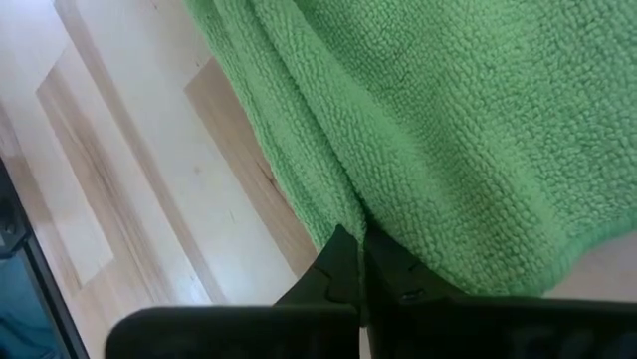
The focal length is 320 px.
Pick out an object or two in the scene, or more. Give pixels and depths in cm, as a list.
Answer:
- cloth [468, 120]: 9.1 cm

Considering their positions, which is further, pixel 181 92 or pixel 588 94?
pixel 181 92

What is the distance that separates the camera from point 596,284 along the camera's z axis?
89 millimetres

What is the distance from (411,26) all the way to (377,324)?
8.6 cm

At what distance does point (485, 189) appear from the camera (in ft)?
0.295

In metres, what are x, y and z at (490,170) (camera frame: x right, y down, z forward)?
(0.047, -0.003, 0.089)

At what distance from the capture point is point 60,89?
16.1 cm

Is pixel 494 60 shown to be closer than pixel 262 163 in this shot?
Yes

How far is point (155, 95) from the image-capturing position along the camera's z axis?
0.457ft

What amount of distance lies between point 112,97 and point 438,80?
141 mm

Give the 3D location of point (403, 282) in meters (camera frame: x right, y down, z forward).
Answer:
(0.018, 0.021, 0.067)

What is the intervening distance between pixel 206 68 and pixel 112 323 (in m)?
0.132

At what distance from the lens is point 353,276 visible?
0.071 m

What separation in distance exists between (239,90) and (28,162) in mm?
141

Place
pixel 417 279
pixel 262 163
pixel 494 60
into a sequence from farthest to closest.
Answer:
pixel 262 163 → pixel 494 60 → pixel 417 279

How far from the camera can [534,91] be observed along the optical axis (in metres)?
0.089

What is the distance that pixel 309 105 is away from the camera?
10.7 centimetres

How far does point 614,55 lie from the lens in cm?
8.1
